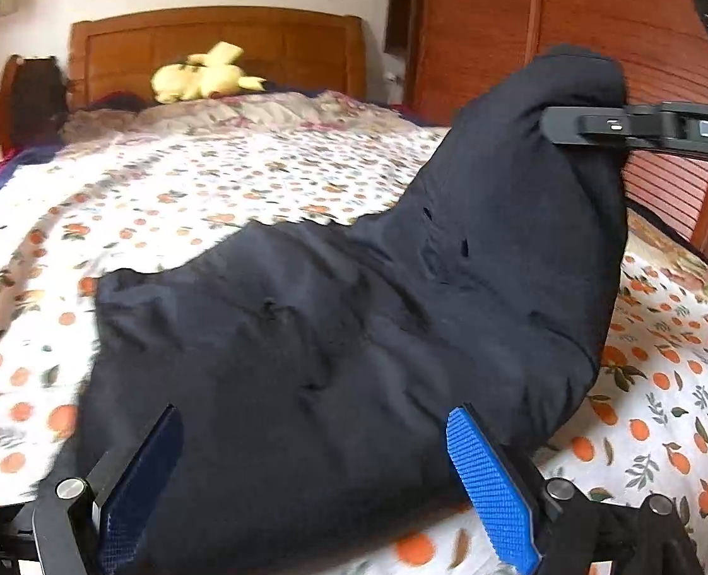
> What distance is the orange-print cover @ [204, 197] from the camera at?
570 mm
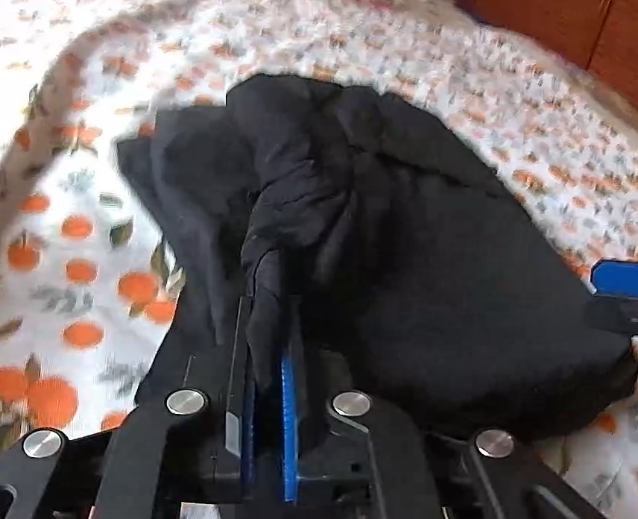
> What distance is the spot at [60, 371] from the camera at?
187 mm
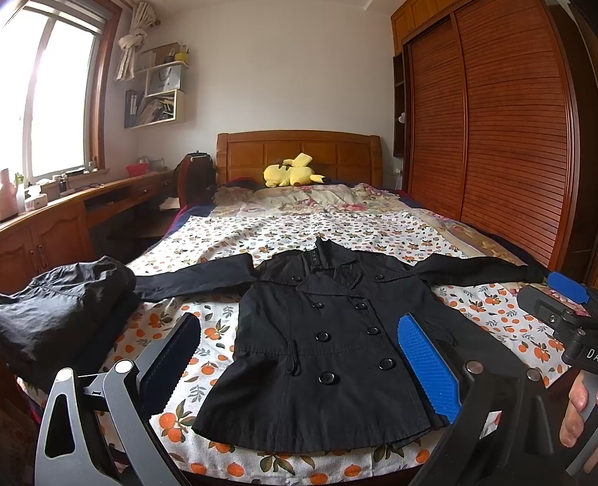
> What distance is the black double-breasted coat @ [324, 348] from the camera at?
395 mm
